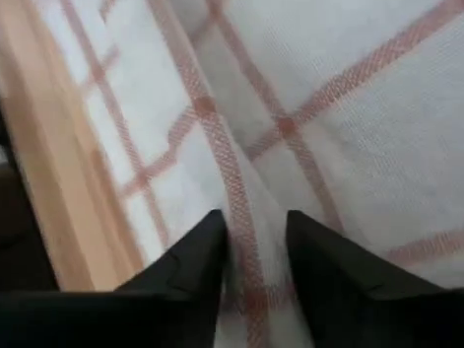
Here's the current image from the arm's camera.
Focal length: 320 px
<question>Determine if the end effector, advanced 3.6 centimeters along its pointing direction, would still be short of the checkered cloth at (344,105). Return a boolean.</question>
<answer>False</answer>
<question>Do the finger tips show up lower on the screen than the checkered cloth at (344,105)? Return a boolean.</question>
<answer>True.</answer>
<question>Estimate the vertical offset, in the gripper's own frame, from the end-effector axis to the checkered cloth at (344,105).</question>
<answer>Up by 3.8 centimeters.</answer>
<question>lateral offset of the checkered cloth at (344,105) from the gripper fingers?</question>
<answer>Right by 2.9 centimeters.</answer>
